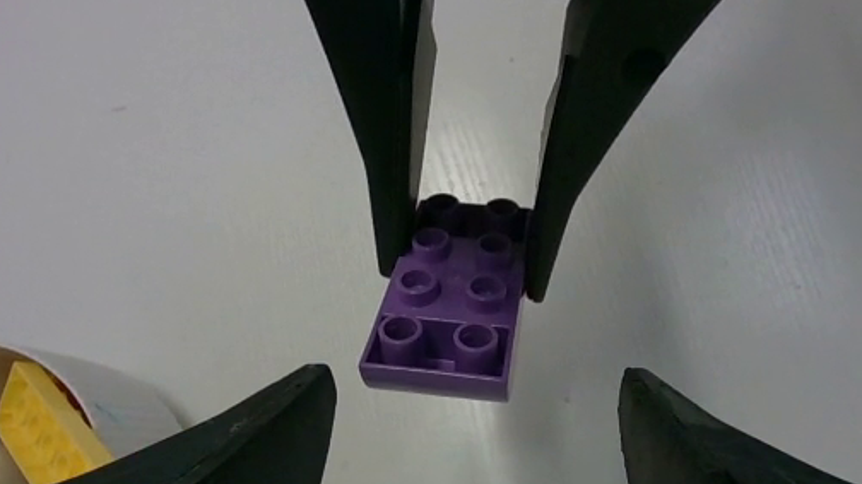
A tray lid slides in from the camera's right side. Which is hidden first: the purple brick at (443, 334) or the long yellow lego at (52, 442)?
The purple brick
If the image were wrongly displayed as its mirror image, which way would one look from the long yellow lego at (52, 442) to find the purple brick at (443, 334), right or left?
Left
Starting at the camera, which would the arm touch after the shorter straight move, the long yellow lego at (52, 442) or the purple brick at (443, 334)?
The purple brick
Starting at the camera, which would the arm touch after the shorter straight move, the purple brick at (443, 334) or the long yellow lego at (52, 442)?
The purple brick
